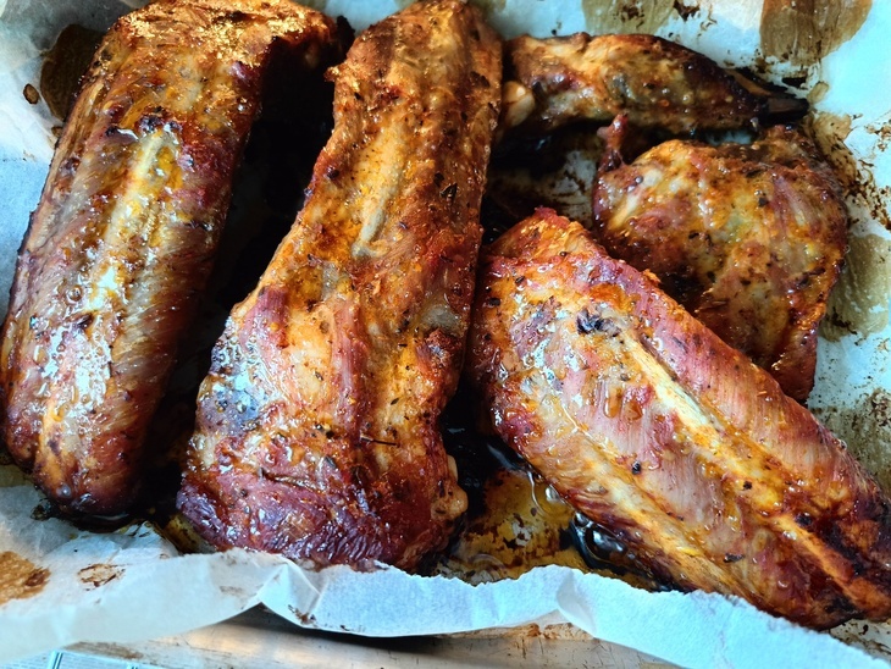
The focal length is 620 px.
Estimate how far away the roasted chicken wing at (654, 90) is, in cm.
31.5
